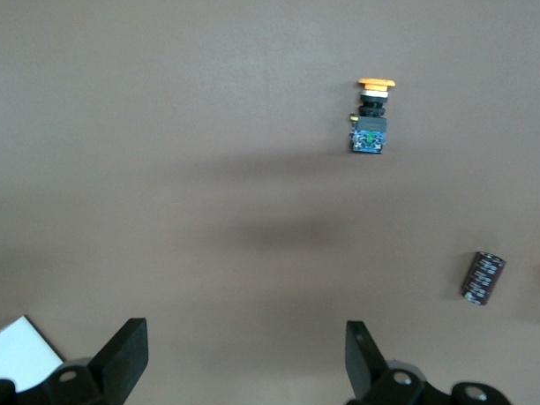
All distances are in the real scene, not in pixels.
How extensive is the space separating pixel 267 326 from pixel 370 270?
161 mm

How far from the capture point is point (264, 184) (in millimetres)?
424

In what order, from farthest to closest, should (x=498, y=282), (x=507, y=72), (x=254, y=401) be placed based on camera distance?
(x=254, y=401)
(x=498, y=282)
(x=507, y=72)

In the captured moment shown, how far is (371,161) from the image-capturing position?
408 millimetres

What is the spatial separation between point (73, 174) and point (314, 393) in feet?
1.487

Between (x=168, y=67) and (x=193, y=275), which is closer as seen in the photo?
(x=168, y=67)

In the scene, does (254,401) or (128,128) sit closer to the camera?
(128,128)

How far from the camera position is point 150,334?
19.26 inches

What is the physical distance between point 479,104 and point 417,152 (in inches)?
3.30

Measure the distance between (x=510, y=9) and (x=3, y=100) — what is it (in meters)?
0.587

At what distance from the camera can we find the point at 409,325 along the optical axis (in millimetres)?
462

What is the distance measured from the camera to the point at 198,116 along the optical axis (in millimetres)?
407

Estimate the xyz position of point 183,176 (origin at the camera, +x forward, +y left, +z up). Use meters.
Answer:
(0.427, 0.107, 0.032)

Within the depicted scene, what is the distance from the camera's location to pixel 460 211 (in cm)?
41.8

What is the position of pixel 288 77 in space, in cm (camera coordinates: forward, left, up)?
(38.9, -2.1, 14.3)

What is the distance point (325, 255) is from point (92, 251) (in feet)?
1.026

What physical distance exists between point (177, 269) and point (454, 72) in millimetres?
414

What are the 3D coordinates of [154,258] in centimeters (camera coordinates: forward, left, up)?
(45.8, 15.4, -7.5)

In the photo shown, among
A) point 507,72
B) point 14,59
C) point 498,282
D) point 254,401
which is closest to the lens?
point 507,72

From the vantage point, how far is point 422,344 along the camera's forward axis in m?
0.469

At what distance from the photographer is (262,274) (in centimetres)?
45.5

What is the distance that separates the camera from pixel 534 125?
0.387 m

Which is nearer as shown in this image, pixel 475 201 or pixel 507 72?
pixel 507 72
